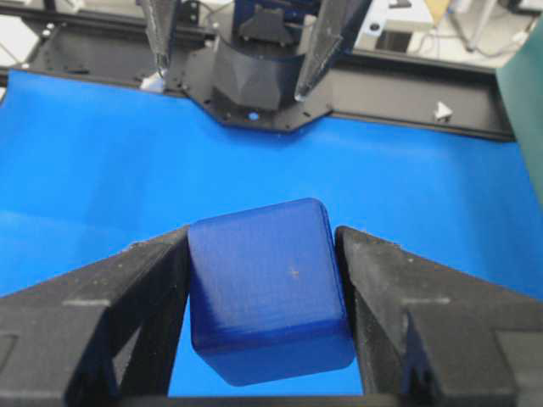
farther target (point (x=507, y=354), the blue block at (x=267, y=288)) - The blue block at (x=267, y=288).
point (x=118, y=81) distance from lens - 28 inches.
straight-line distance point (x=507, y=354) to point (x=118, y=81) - 27 inches.
